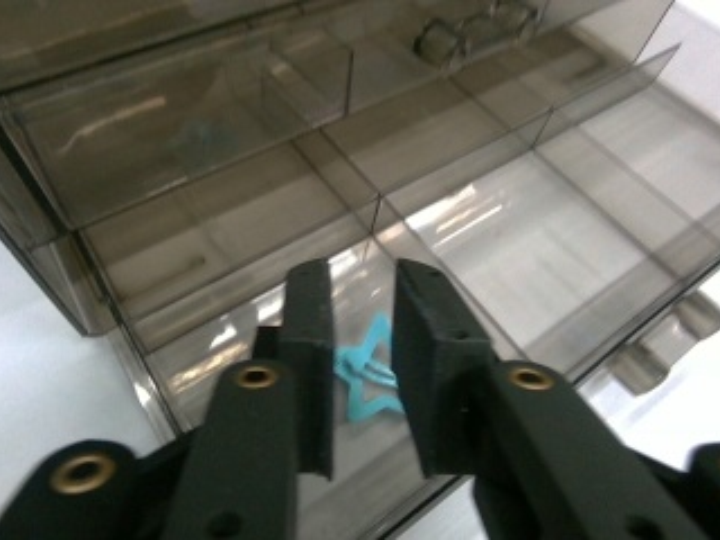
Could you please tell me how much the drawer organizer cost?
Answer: I'm sorry, but the photo doesn't show what the organizer cost, so I can't tell.
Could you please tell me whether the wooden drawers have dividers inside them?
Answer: They do have dividers, but the drawers look like clear, smoky plastic rather than wood.
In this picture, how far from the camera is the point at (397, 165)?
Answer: 17.3 cm
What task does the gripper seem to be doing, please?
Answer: Picking up or placing a small item in a drawer
